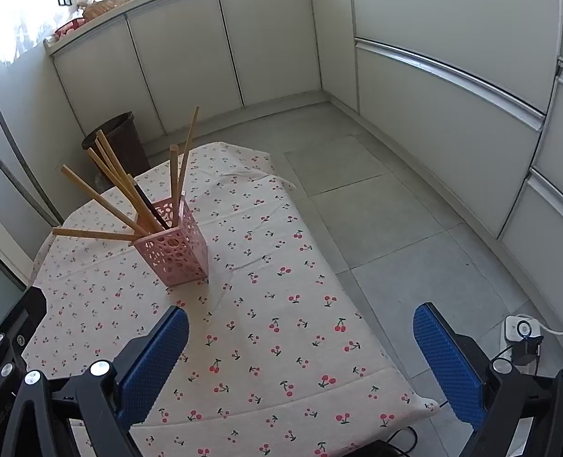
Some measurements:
Looking at this photo, what's the depth of point column 205, row 83 (centimetres)?
Answer: 114.2 cm
Point to the holder, then give the depth in centimetres.
Answer: column 175, row 252, 34.1 cm
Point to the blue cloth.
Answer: Not in view
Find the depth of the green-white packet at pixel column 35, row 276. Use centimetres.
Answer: Not found
In three-dimensional space, how far apart are point column 95, row 167 and point column 301, row 314 (centimetres)?
Answer: 132.2 cm
